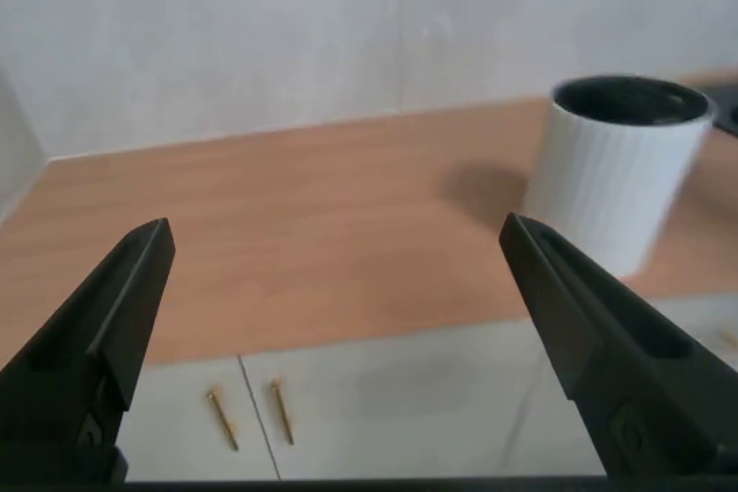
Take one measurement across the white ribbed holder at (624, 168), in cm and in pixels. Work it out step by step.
Real size ≈ 15.2 cm
Endpoints: (544, 130), (676, 193)
Apparent size = √((676 - 544)² + (193 - 130)²) = 146 px
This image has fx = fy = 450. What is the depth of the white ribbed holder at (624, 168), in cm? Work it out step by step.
Distance = focal length · real size / apparent size = 450 · 15.2 / 146 = 46.8 cm
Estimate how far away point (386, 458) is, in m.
0.78
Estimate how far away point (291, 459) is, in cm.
74.6
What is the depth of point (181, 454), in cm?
68.0
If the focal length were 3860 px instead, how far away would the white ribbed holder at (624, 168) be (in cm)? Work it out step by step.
Distance = focal length · real size / apparent size = 3860 · 15.2 / 146 = 401.9 cm
